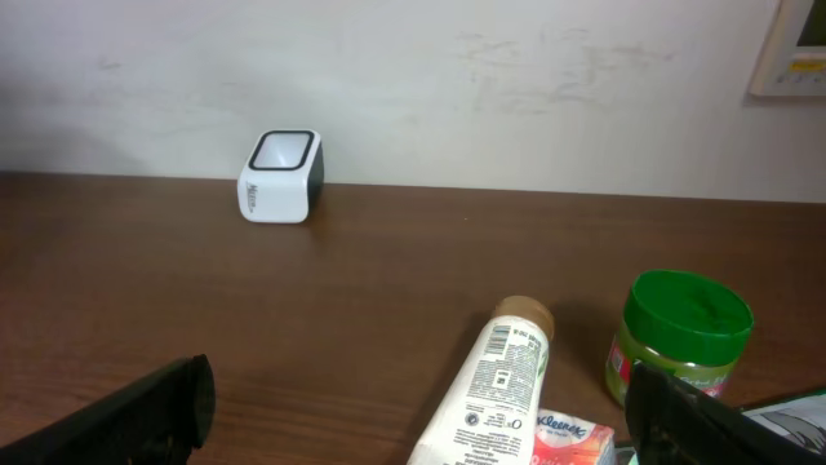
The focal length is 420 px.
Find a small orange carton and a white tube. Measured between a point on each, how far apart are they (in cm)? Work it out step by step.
Small orange carton: pixel (572, 441), depth ≈ 23.6 cm
White tube: pixel (478, 433), depth ≈ 23.2 cm
Difference in the image plane ≈ 5.5 cm
Depth difference = 23.6 − 23.2 = 0.4 cm
Straight-line distance = √(difference in the image plane² + depth difference²) = √(5.5² + 0.4²) = 5.5 cm
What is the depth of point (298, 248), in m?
0.483
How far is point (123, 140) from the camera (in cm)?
66.6
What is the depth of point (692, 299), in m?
0.259
